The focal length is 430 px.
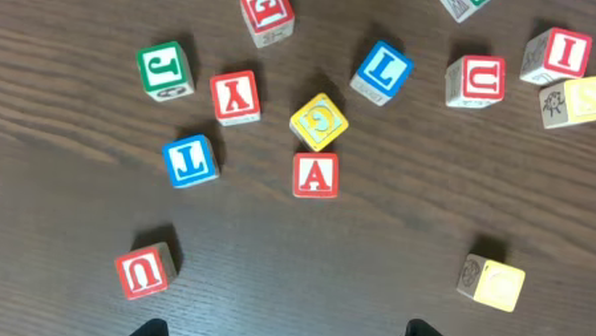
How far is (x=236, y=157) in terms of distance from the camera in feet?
1.07

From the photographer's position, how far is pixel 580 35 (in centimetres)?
31.3

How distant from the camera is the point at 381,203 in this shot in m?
0.33

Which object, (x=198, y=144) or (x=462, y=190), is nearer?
(x=198, y=144)

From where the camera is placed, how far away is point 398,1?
338 mm

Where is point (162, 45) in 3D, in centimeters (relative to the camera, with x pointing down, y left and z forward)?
(-8.3, 9.3, 29.5)

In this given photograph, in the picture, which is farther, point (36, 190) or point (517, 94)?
point (517, 94)

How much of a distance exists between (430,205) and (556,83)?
4.99 inches

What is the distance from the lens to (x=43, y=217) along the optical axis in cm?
31.4

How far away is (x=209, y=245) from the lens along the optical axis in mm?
320

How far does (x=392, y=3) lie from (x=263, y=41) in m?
0.10

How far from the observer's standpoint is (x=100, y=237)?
316mm

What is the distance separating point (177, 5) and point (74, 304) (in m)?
0.24

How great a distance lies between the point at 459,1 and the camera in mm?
322

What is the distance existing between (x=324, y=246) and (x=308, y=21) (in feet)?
0.56

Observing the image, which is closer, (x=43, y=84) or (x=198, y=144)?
(x=198, y=144)

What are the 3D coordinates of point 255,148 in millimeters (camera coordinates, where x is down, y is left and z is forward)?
(-15, 32, 326)

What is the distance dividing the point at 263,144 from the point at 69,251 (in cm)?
16.7

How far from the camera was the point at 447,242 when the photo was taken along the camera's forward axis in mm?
331

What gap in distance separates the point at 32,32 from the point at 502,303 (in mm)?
395

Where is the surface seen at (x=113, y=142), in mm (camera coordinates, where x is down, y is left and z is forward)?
(-19, 139, 320)
